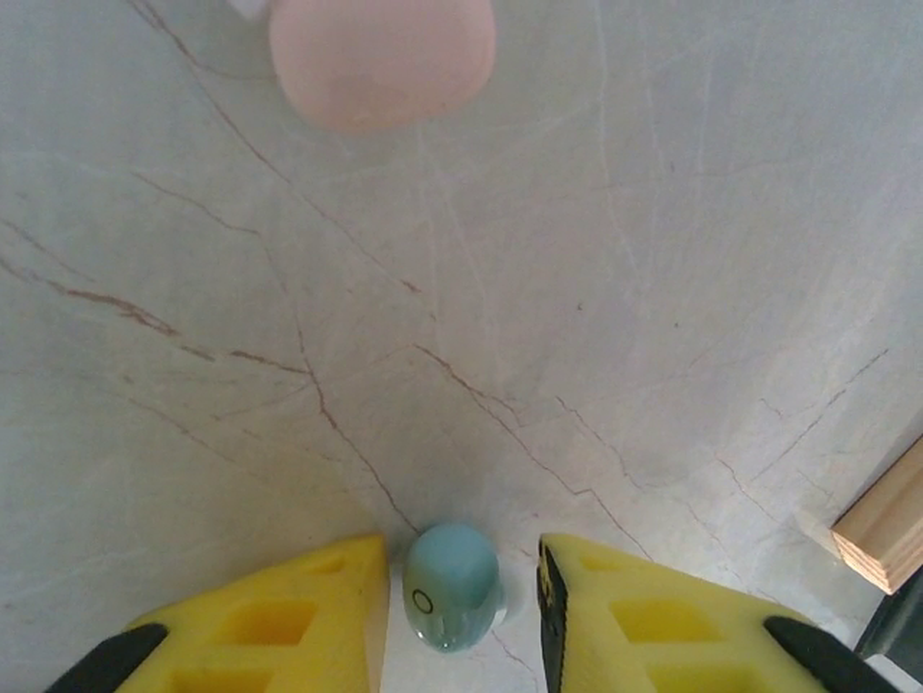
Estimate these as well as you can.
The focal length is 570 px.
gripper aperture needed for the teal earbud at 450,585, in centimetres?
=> 1.5 centimetres.
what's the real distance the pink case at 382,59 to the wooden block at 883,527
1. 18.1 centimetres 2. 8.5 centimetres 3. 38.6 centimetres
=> 1.
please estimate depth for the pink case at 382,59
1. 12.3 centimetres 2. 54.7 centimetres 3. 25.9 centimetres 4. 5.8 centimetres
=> 4.
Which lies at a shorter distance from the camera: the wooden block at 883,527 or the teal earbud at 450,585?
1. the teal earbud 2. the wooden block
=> 1.
